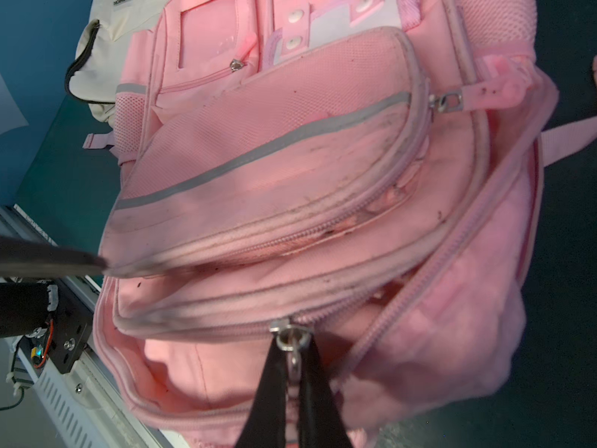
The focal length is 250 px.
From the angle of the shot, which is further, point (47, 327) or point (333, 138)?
point (47, 327)

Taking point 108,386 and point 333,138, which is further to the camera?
point 108,386

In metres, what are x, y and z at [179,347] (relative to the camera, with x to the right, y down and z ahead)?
(-0.060, 0.057, 0.122)

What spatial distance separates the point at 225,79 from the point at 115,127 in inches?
4.85

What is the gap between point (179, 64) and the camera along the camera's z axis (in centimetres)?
24.2

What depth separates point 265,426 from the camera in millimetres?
62

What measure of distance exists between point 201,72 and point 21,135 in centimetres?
51.0

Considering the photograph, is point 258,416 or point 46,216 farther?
point 46,216

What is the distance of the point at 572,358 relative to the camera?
170 millimetres

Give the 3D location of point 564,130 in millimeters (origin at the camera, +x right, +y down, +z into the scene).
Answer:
(188, -62, 192)

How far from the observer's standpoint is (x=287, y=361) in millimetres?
81

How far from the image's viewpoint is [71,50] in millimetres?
476

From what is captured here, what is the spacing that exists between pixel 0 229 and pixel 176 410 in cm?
61.2

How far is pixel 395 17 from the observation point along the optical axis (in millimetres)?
142

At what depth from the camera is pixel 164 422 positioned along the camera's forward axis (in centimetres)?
11.1

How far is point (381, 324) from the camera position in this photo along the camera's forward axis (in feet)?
0.314

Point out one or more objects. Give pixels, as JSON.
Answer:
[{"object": "zipper tracks", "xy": [427, 267]}]

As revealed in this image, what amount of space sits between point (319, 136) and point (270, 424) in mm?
97
